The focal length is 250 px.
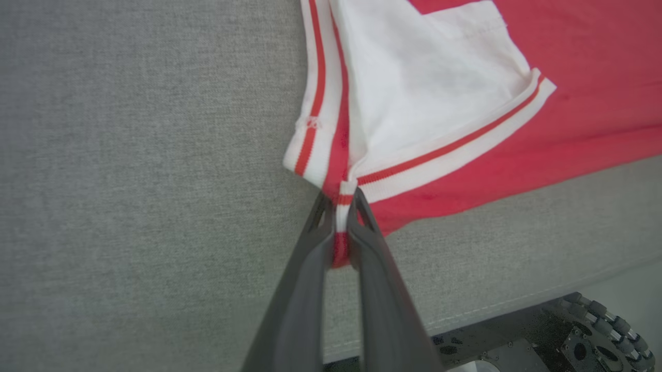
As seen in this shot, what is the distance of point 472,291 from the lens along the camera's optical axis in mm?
147

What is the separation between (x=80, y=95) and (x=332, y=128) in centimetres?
12.2

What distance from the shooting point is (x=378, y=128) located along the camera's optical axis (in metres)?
0.122

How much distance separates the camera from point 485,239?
0.147 metres

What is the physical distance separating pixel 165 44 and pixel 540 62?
0.220 m

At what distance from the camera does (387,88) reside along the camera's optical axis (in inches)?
4.97

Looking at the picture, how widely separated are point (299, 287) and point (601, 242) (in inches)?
8.79

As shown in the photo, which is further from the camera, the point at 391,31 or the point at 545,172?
the point at 545,172

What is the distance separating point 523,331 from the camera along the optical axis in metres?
0.400

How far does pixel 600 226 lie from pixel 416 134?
0.157m

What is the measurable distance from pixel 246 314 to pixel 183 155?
0.084m

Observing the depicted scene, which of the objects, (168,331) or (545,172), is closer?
(168,331)

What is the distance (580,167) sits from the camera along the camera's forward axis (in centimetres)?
15.9

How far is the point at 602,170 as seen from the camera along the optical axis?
0.165m

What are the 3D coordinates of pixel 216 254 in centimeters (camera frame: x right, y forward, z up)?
(-5.5, 12.2, -3.8)

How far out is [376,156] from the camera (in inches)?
4.90

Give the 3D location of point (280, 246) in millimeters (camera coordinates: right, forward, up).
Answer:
(-25, 127, -35)

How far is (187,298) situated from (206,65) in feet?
0.379

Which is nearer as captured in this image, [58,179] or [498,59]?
[58,179]

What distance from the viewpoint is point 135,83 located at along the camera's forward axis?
0.393 feet

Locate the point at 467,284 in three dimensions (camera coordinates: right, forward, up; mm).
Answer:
(81, 146, -63)
